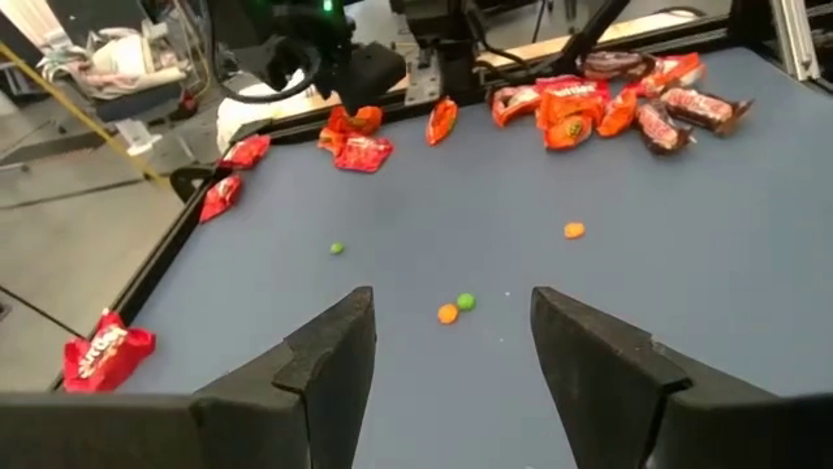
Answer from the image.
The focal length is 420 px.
Looking at this photo, which side of the brown candy at (667, 137) holds the red candy at (102, 358), right or left?
left
If you nudge a selection box from the brown candy at (667, 137) to the red candy at (102, 358) on this image using arrow keys, do you press right or left?
left
